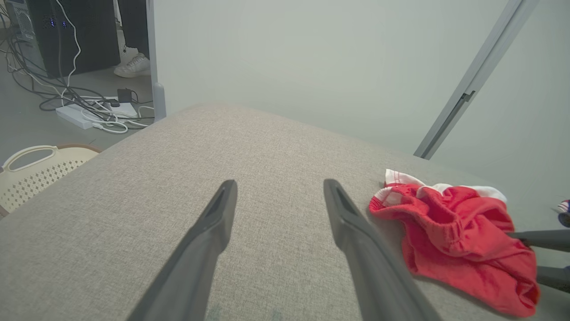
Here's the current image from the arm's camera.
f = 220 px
camera depth of pixel [70, 85]: 1.260 m.
estimated depth of pixel [284, 145]: 0.361 m.
distance camera to pixel [460, 60]: 0.601 m.
Euclidean pixel [363, 136]–pixel [517, 259]: 0.605 m.
distance camera to pixel [517, 259]: 0.193 m.
pixel [363, 136] depth from viewpoint: 0.763 m.
